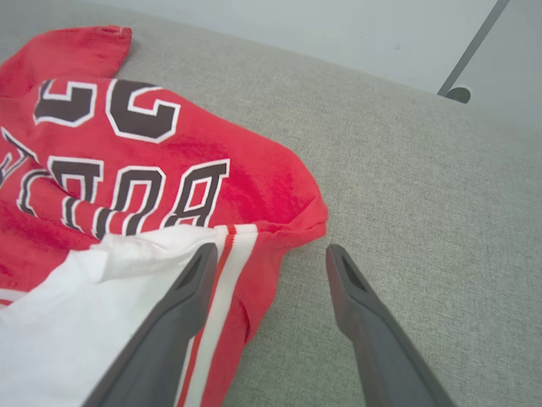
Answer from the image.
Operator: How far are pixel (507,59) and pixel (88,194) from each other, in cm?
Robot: 67.4
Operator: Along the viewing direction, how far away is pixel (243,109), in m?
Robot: 0.248
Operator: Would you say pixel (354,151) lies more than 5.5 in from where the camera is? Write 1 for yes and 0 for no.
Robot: 1
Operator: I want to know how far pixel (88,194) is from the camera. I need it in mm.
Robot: 157
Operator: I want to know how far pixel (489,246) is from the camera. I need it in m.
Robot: 0.197
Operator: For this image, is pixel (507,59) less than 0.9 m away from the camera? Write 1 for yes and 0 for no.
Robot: 1
